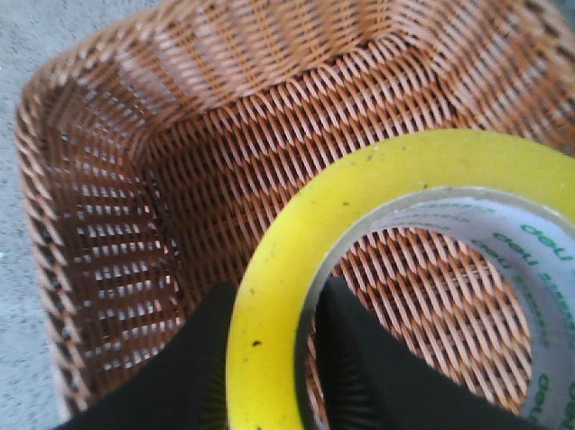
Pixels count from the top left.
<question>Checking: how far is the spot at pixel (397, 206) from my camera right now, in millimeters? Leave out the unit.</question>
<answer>101</answer>
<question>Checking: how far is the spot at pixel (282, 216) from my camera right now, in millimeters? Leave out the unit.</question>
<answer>101</answer>
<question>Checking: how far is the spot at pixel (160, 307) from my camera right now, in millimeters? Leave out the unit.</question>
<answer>235</answer>
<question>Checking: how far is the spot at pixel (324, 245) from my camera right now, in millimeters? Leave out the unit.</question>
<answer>97</answer>
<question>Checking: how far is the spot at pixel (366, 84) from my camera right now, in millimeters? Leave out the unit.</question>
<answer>248</answer>
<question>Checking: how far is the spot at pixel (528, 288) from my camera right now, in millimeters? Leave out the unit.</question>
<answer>136</answer>
